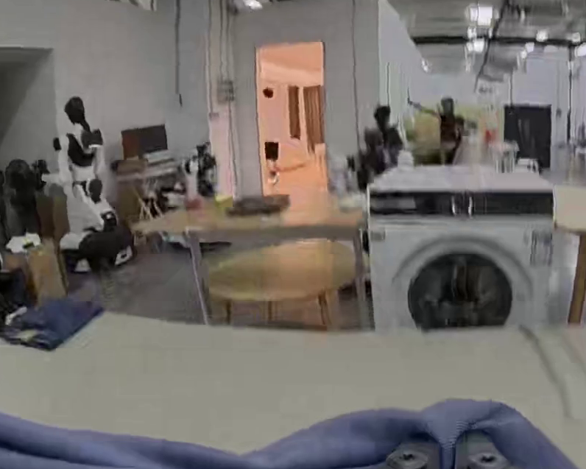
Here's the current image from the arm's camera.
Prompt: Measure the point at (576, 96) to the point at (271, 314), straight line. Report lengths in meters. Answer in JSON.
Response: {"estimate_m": 6.8}

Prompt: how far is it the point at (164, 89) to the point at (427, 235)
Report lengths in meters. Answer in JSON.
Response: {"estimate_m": 5.8}

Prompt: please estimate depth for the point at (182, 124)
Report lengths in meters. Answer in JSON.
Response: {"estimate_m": 6.2}

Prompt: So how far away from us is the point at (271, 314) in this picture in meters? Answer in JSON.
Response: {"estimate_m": 2.4}

